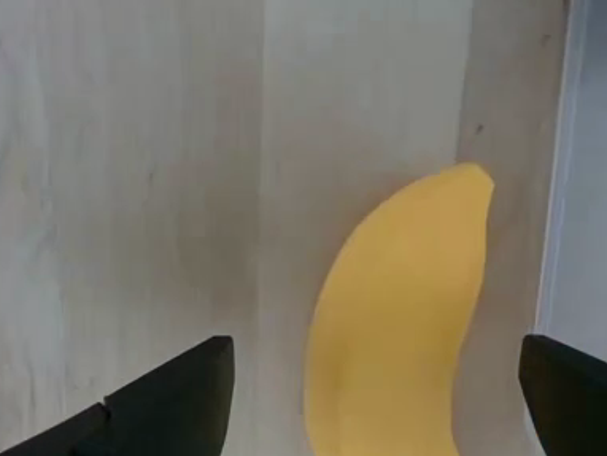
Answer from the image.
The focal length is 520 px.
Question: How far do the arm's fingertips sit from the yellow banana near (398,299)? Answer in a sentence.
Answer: Distance from the claw tips to the yellow banana near (398,299) is estimated at 15 mm.

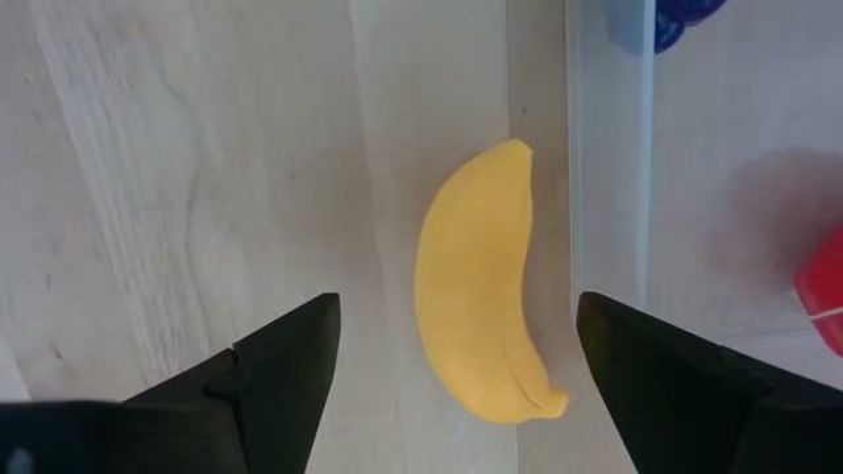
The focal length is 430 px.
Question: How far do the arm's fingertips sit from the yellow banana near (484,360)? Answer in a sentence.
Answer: Distance from the claw tips to the yellow banana near (484,360) is estimated at 29 mm.

